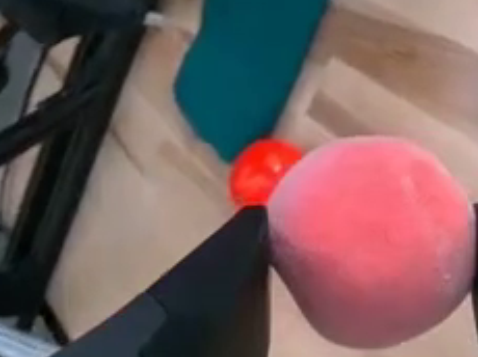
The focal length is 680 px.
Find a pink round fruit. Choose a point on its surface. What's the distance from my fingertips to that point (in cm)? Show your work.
Where the fingertips would meet: at (380, 233), depth ≈ 10.9 cm
Pink round fruit: at (368, 243), depth ≈ 9.3 cm
Forward = object depth - fingertip depth = 9.3 - 10.9 = -1.6 cm
Right of the fingertips ≈ -0.3 cm
Down from the fingertips ≈ -0.1 cm
Straight-line distance = √(forward² + right² + down²) = √((-1.6)² + (-0.3)² + (-0.1)²) = 1.6 cm
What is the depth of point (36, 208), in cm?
66.3
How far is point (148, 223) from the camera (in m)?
0.567
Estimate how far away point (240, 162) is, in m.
0.433
